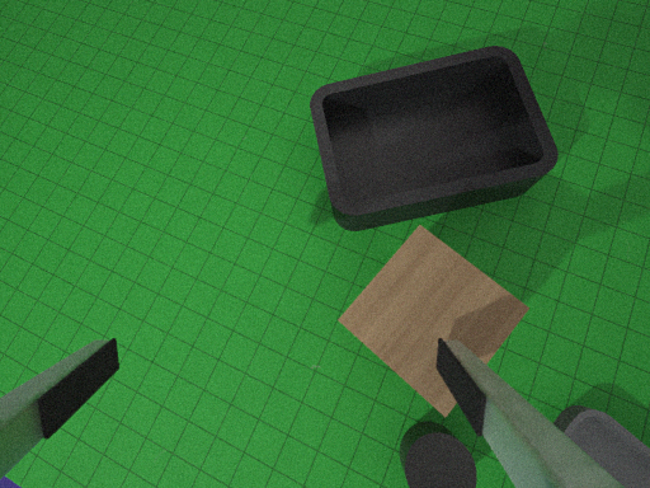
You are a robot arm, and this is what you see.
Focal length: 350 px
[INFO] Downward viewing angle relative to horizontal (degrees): 74°
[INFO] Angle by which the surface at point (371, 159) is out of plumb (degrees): 90°
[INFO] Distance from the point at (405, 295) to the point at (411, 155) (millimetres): 90 millimetres
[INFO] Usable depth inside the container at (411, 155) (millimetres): 19 millimetres
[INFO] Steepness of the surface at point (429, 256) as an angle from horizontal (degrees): 0°
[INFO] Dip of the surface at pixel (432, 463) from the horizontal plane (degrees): 0°
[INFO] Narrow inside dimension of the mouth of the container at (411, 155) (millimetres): 61 millimetres
